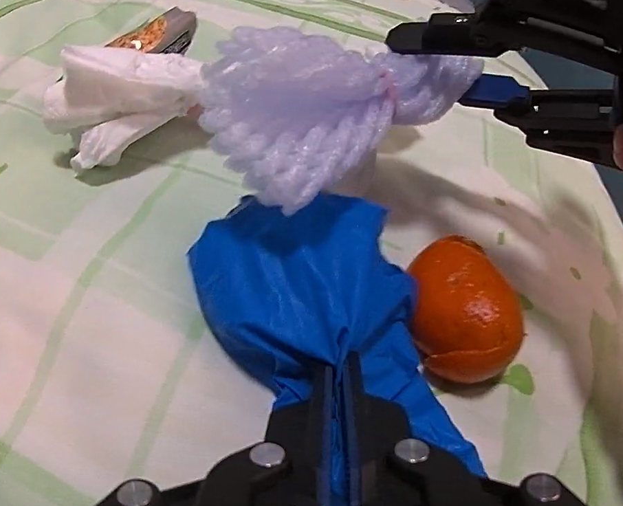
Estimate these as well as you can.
Point to a blue plastic bag. x=291, y=280
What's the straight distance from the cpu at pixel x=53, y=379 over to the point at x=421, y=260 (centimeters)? I don't see the cpu anywhere in the frame.
